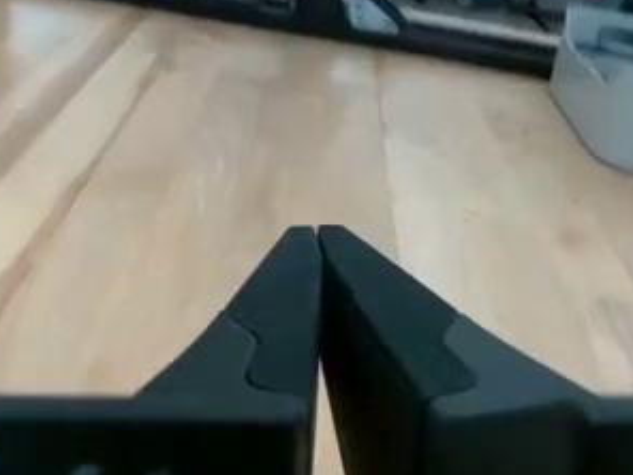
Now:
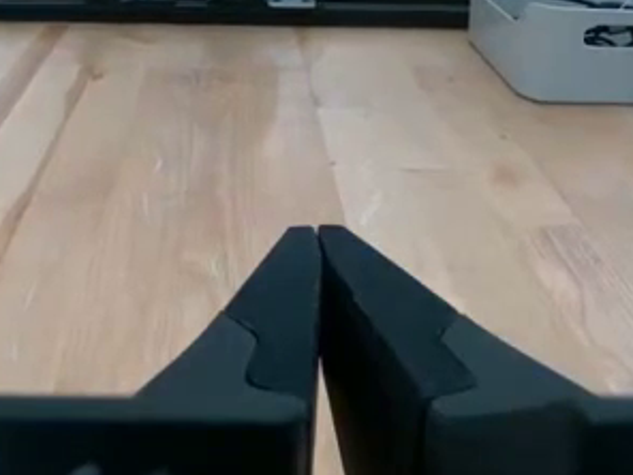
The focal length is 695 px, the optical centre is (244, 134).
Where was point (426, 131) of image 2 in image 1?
[493, 178]
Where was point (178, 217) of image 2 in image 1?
[231, 221]
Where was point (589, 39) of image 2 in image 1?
out of view
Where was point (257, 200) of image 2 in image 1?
[312, 218]
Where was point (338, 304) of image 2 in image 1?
on the gripper
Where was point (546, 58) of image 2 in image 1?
[631, 124]
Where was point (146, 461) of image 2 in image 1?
on the gripper
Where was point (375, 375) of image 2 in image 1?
on the gripper
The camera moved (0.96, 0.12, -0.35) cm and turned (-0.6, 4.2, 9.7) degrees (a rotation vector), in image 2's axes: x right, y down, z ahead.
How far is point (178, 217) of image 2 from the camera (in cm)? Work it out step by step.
Match in image 1: (231, 221)
Lens distortion: small
Without the rotation = (231, 221) rotated by (0.6, -4.2, -9.7) degrees = (194, 219)
Disparity in x = 194 - 178 = 16 px
Pixels from centre = 194 - 244 = -50 px
Depth = (focal length * move right - pixels from centre * move ahead) / disparity = (695 * 0.96 - (-50) * (-0.35)) / 16 = (667.2 - 17.5) / 16 = 649.7 / 16 = 40.6 cm
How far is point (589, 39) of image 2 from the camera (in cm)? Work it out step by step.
Match in image 1: out of view, so can't triangulate
Depth by eye ~ 54.5 cm
